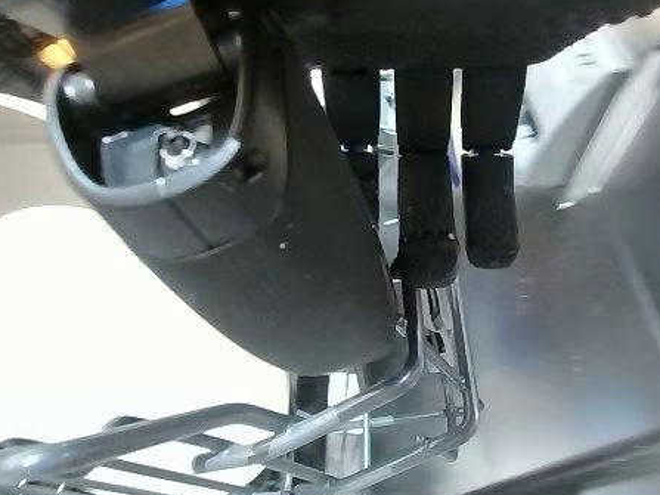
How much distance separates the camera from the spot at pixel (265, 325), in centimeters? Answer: 7.5
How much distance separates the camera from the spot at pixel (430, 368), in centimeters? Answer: 14.7
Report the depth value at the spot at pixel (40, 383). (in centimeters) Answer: 24.7
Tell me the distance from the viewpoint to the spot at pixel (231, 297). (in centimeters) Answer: 6.7
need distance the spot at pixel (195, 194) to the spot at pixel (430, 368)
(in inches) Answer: 4.6
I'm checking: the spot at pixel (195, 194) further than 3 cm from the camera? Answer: yes
